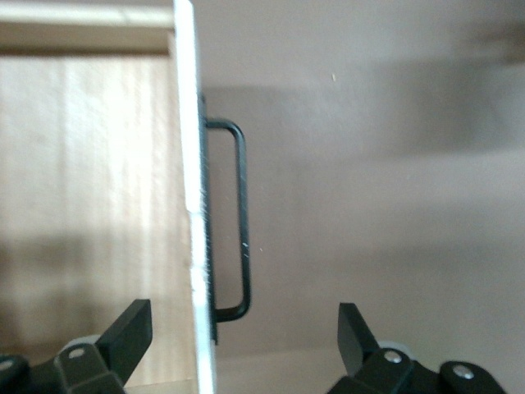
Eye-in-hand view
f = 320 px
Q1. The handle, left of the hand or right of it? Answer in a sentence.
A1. It's left for the handle.

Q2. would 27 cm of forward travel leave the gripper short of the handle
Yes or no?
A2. no

